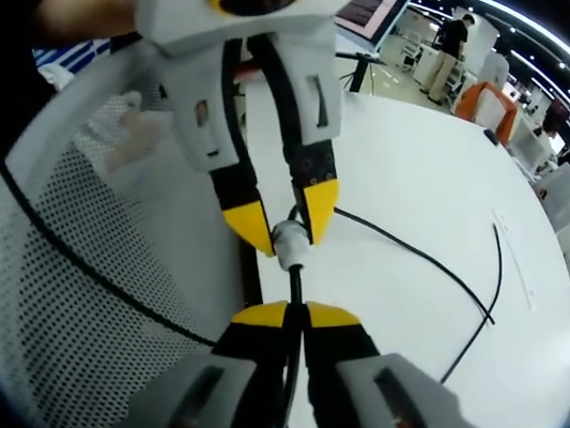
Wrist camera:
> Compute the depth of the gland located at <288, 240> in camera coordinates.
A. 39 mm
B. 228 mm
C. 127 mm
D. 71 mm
C. 127 mm
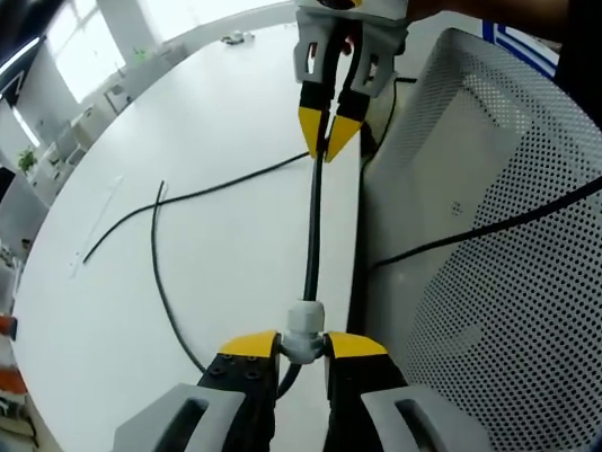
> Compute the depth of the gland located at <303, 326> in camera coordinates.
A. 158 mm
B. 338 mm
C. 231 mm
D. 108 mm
D. 108 mm
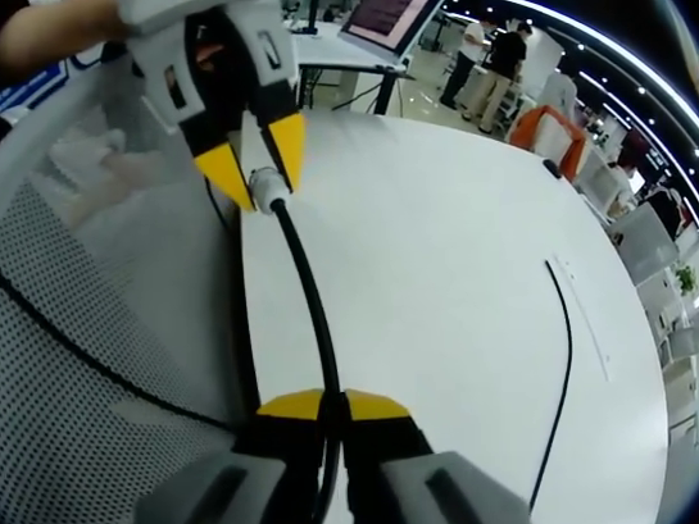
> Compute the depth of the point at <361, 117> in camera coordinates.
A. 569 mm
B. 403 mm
A. 569 mm
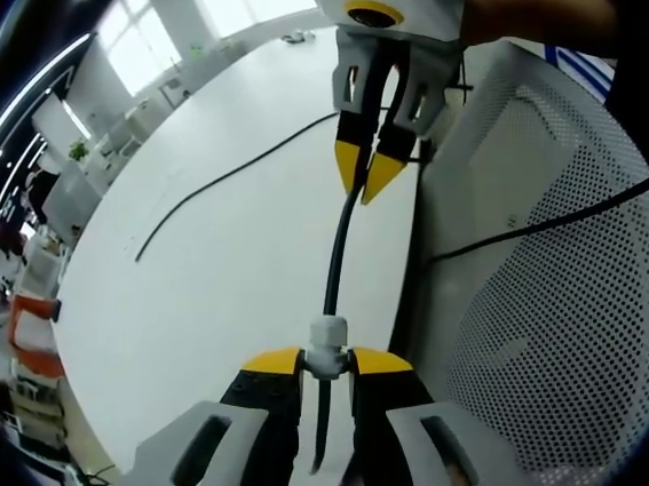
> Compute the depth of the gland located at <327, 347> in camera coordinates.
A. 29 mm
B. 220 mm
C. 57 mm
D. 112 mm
D. 112 mm
